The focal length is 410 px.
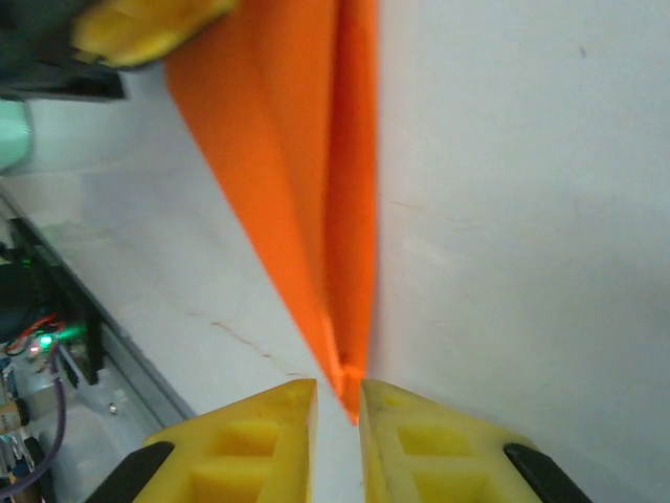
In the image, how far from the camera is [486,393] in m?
0.094

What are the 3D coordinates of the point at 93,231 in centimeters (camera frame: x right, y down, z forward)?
(-15.1, -1.3, 25.8)

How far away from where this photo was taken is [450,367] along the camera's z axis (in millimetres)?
99

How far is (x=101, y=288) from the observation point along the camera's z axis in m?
0.274

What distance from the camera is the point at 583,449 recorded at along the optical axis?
0.269 feet

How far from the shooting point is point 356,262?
11.0cm

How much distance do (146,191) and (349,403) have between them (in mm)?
139

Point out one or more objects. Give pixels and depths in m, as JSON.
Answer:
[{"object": "orange paper", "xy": [315, 189], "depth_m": 0.113}]

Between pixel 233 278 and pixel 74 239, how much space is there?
199 mm

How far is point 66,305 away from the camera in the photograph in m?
0.314

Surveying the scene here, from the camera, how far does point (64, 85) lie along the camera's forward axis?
12.0 centimetres

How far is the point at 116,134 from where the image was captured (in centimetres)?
20.3

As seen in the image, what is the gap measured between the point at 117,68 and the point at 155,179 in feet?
0.233

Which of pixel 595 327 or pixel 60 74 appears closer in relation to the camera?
pixel 595 327

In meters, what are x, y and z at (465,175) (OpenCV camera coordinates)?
(0.028, -0.016, 0.086)

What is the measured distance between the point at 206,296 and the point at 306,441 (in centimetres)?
12.1

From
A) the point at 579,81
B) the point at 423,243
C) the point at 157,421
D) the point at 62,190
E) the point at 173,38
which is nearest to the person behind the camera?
the point at 579,81

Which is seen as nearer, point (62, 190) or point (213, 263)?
point (213, 263)
